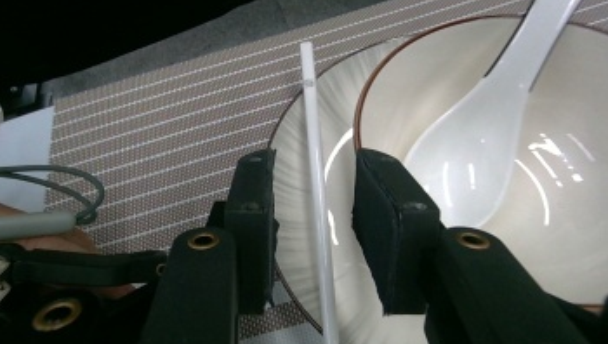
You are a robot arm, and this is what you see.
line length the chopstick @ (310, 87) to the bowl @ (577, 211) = 13.1 centimetres
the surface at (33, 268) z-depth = 10.6 centimetres
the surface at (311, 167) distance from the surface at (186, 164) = 8.7 centimetres
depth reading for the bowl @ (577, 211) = 16.1 centimetres
